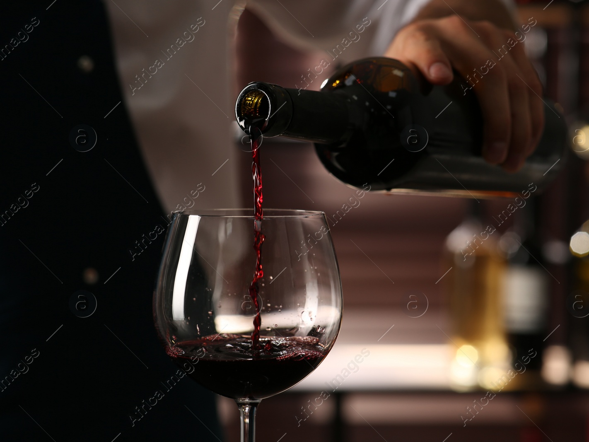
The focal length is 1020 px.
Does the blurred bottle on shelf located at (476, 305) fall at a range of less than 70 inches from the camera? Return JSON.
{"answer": true}
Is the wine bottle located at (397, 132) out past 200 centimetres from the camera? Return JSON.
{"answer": false}
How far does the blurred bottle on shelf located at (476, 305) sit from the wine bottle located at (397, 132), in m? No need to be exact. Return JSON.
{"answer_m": 0.60}
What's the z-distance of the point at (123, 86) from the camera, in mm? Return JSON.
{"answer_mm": 838}
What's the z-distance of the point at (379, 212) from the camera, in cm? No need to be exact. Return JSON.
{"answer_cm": 165}
